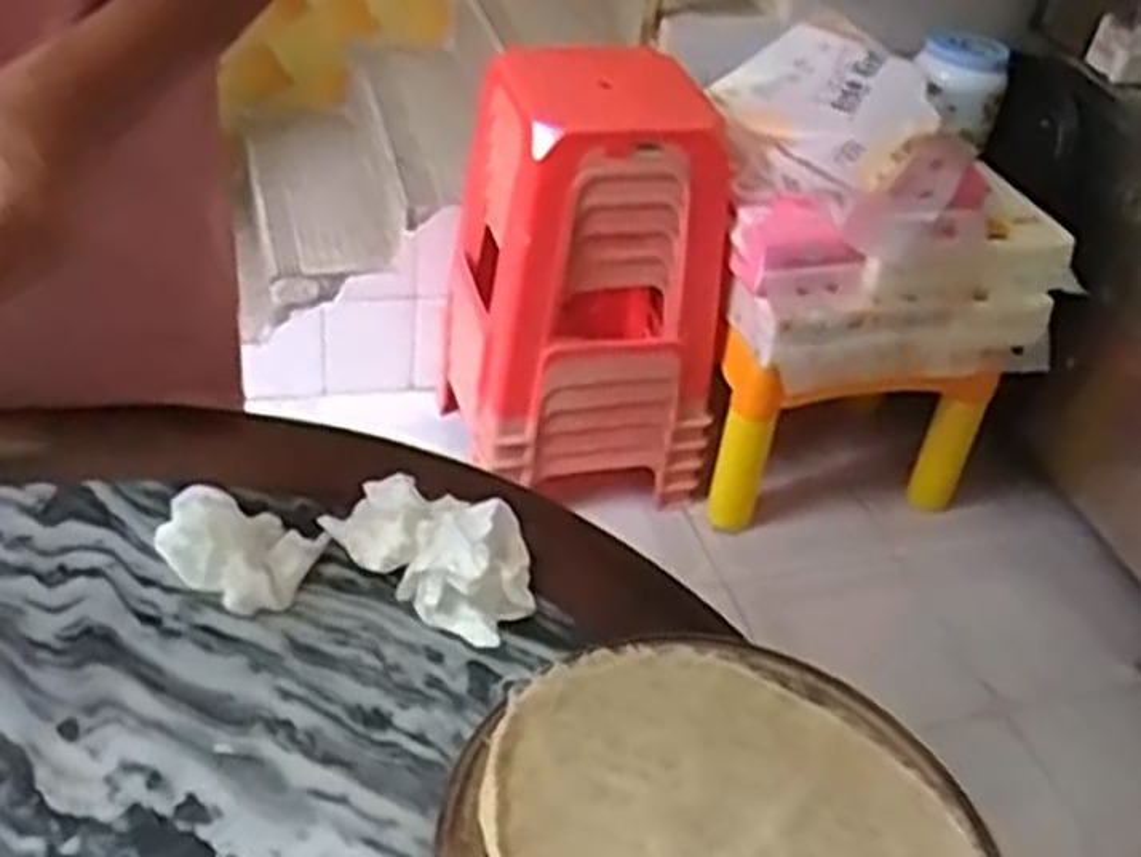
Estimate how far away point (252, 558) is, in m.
0.665
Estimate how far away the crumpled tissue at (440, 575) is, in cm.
68.8
